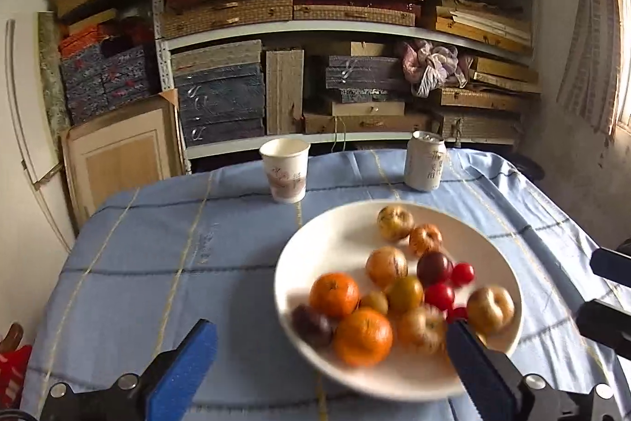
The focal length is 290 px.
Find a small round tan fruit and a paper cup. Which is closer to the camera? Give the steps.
Small round tan fruit: at (387, 261), depth ≈ 27.6 cm
Paper cup: at (285, 159), depth ≈ 37.2 cm
Depths: 27.6 < 37.2
Answer: small round tan fruit
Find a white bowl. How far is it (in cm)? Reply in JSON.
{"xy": [339, 241], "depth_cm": 33.9}
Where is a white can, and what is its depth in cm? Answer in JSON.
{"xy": [426, 149], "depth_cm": 40.9}
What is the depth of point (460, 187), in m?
0.479
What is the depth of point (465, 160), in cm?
54.6
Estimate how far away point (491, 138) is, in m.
1.293
